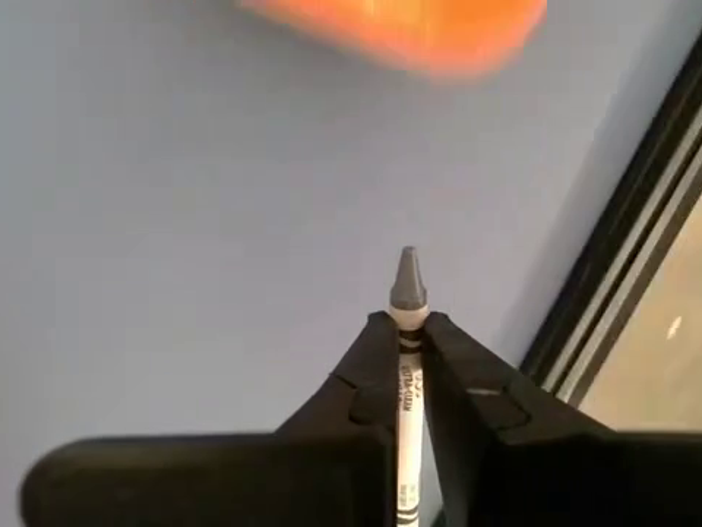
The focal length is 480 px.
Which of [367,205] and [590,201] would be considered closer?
[367,205]

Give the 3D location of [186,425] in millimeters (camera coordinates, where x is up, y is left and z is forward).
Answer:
(-68, 69, 201)

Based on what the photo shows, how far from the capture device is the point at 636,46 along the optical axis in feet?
0.661

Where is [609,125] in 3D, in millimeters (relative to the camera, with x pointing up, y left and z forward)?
(62, -117, 212)

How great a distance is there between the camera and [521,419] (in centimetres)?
6.2

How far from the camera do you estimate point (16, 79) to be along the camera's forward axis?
13.9 centimetres

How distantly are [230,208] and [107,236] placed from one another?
1.66 inches

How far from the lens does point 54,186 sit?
0.500ft

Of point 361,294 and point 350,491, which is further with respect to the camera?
point 361,294

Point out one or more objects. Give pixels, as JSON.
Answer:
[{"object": "grey-tipped crayon", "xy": [405, 330]}]

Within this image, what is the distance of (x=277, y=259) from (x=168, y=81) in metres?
0.072

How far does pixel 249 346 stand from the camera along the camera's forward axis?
0.645 ft

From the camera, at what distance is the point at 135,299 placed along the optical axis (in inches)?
6.86

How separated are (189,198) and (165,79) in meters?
0.039

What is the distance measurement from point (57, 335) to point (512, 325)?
0.199m

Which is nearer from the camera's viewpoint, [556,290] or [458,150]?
[458,150]

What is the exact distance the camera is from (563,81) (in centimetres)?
19.7

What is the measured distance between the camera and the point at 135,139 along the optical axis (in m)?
0.155
